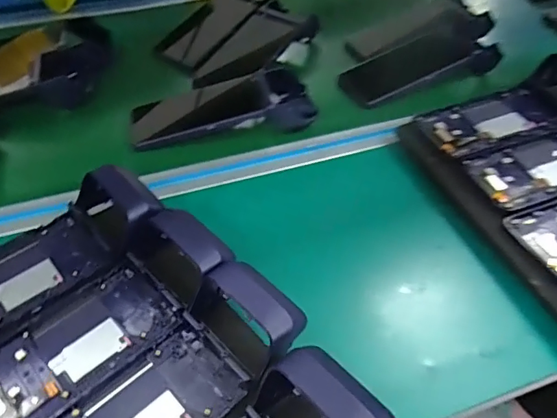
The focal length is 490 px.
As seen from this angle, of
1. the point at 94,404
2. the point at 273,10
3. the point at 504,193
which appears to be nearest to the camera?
the point at 94,404

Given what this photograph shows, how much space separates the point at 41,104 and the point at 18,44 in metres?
0.324

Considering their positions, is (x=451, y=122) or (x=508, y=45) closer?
(x=451, y=122)

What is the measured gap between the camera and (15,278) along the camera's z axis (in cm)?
42.2

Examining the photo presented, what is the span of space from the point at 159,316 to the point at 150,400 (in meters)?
0.068

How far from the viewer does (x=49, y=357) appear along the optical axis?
372 millimetres

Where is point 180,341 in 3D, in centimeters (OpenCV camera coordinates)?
(-7.7, 10.4, 38.3)

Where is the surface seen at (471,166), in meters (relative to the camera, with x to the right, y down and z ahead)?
(0.203, -0.045, 0.535)

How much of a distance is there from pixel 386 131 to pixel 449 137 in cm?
7.2

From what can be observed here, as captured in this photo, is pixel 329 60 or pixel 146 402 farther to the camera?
pixel 329 60

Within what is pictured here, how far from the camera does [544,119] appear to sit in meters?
0.590

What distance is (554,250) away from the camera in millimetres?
459

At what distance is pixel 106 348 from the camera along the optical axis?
381 millimetres

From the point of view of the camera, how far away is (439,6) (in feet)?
2.732

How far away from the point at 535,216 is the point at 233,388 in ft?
1.088

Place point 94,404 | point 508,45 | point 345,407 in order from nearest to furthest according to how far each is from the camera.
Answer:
point 345,407 < point 94,404 < point 508,45

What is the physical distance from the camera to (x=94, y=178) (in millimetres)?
457

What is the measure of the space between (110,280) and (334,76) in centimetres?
45.9

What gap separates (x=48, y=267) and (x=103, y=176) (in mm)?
96

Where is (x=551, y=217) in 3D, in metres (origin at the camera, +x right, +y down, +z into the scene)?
(0.259, 0.008, 0.486)

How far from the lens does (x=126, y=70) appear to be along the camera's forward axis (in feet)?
2.386

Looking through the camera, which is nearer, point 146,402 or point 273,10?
point 146,402

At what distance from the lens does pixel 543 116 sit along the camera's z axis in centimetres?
59.5
